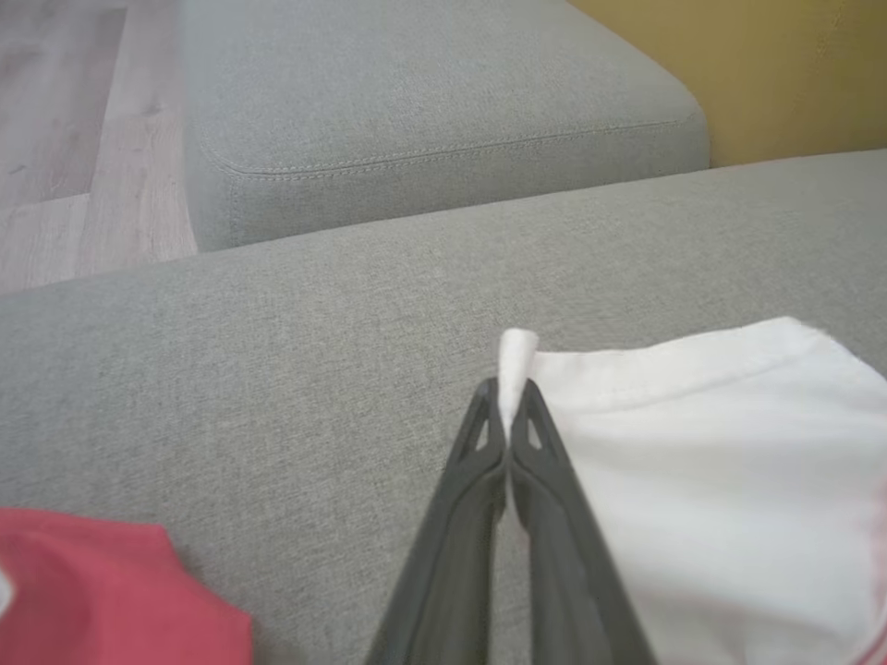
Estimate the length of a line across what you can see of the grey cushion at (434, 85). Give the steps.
Physical size ~ 49.9 cm
Edge pixels: (187, 127), (639, 52)
Size in the image = sqrt((639 - 187)**2 + (127 - 52)**2) = 458 px
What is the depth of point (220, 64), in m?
0.435
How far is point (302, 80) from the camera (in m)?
0.400
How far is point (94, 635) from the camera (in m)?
0.104
